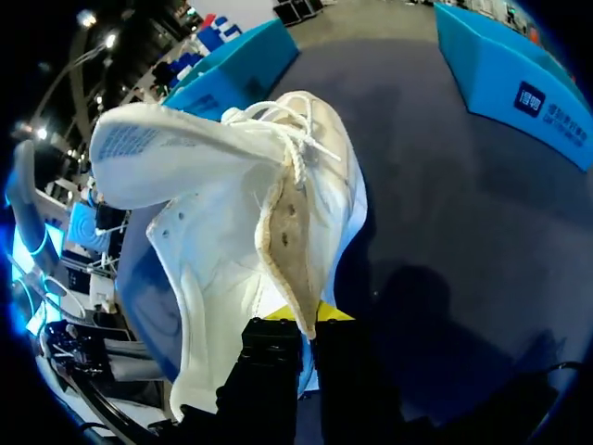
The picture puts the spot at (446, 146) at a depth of one hundred ninety-one millimetres.
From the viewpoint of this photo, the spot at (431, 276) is one hundred sixty-five millimetres away.
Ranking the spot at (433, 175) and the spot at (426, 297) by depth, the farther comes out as the spot at (433, 175).
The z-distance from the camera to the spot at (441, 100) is two hundred eight millimetres.
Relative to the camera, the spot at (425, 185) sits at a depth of one hundred ninety-one millimetres.
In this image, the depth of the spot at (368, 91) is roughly two hundred sixty-three millimetres.
